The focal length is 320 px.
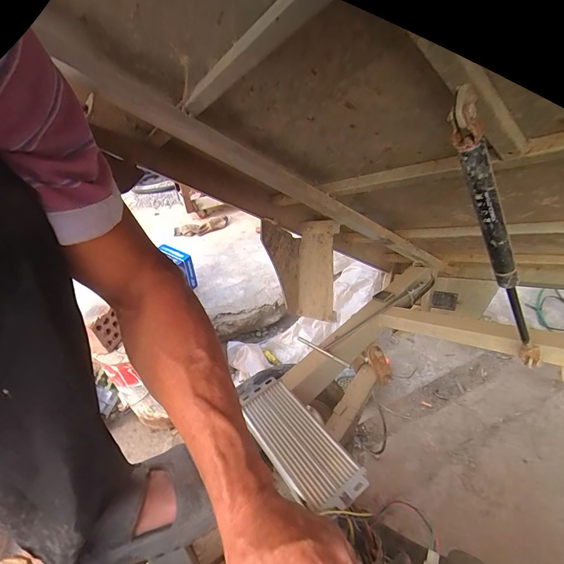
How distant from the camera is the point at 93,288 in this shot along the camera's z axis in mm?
309

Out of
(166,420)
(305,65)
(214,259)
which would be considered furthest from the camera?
(214,259)

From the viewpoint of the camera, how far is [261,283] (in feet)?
4.743

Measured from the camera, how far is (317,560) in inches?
8.60

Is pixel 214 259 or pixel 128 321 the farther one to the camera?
pixel 214 259

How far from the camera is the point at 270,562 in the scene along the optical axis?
0.220 m

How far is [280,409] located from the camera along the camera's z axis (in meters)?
0.482

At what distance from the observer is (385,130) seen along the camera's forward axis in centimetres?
44.2

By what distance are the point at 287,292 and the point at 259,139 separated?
1.235 ft

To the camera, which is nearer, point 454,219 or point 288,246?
point 454,219

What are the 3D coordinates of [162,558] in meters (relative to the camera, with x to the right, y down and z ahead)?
(-0.136, 0.316, 0.368)

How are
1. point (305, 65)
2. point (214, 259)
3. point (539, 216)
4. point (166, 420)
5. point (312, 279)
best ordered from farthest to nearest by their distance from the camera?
point (214, 259)
point (166, 420)
point (312, 279)
point (539, 216)
point (305, 65)

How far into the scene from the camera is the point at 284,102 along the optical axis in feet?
1.260

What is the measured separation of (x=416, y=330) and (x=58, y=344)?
0.582 m

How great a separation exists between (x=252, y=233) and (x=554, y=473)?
147.8cm

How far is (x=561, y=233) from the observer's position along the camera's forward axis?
0.542 metres

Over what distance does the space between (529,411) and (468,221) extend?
0.810 m

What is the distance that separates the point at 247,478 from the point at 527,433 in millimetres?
1082

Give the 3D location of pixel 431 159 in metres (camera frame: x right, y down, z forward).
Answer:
(0.200, -0.165, 0.433)

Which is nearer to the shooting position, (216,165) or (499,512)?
(216,165)

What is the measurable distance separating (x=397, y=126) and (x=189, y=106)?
0.860 ft

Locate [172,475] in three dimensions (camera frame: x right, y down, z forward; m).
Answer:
(-0.140, 0.247, 0.411)

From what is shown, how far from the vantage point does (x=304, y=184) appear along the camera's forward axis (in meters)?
0.553
